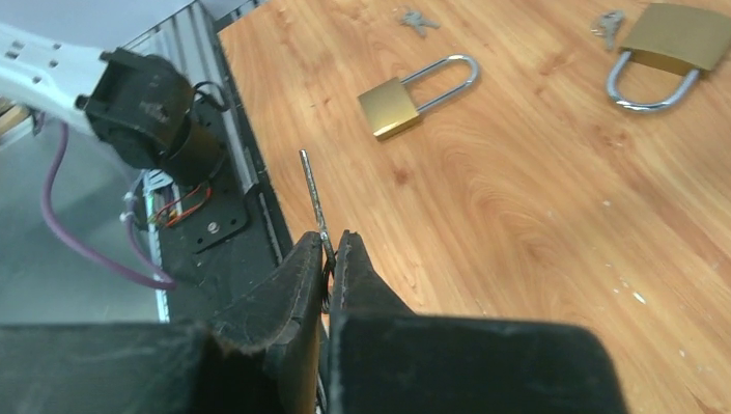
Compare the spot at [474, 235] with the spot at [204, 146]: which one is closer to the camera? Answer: The spot at [474, 235]
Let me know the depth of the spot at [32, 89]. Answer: 33.6 centimetres
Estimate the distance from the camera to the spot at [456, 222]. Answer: 36.8 centimetres
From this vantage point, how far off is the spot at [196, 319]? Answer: 40.4 centimetres
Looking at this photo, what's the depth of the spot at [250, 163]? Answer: 46.9 centimetres
